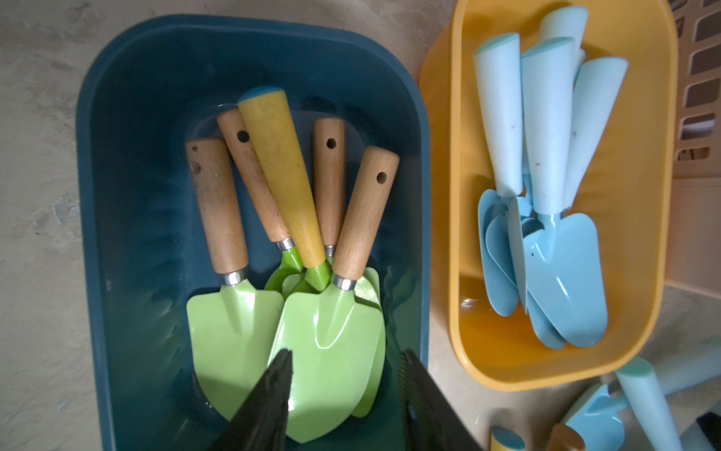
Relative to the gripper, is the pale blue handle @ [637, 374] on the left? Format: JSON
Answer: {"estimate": false}
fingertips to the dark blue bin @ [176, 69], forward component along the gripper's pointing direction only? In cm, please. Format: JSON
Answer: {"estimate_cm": 8.6}
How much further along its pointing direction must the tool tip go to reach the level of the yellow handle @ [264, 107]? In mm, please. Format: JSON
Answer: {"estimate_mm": 74}
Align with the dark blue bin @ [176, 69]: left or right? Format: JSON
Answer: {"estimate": "left"}
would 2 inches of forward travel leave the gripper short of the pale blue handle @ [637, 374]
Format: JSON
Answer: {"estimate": true}
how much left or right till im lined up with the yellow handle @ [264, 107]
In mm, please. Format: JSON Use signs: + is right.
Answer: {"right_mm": -43}
